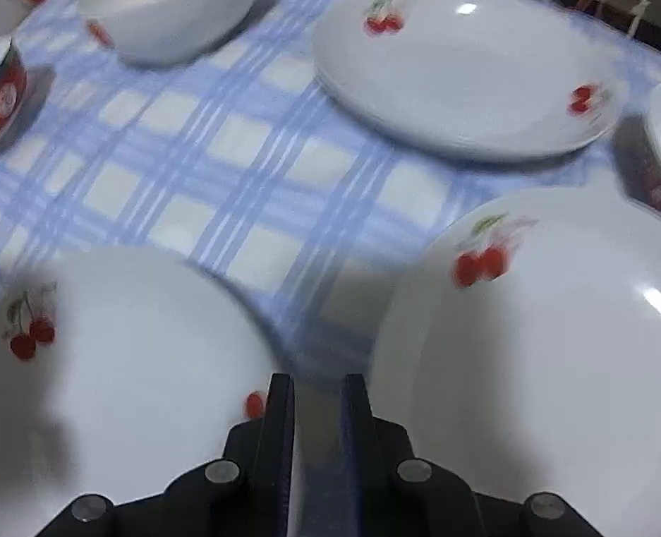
**From the camera, how far is the spot at (x=501, y=147)? Reply in plain English.**
Around 19.2 cm.

**What's the distance to the spot at (x=650, y=166) from the camera position? Reply in plain English.**
Estimated at 17.1 cm.

**Need to know how much deeper the spot at (x=336, y=48) is than the spot at (x=243, y=516). Reply in plain English.**
18.1 cm, approximately.

**What's the distance to the spot at (x=37, y=107) from the camera position? Reply in plain English.**
Somewhere near 25.9 cm.

**What depth would a depth sensor at the camera report for the spot at (x=635, y=99)? Reply in plain English.**
It's roughly 23.6 cm from the lens.

